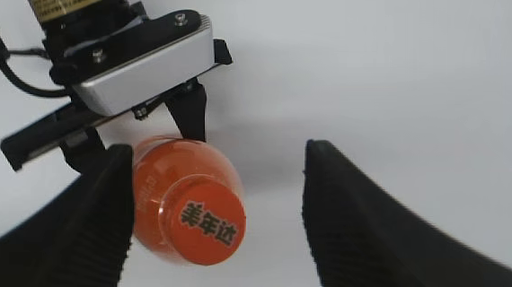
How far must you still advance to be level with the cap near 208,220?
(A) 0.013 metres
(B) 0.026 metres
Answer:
B
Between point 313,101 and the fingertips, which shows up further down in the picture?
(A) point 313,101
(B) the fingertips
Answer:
B
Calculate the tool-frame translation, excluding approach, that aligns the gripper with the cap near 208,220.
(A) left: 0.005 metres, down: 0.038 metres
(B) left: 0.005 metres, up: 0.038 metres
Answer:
A
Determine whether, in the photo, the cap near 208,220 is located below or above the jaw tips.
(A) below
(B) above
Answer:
A
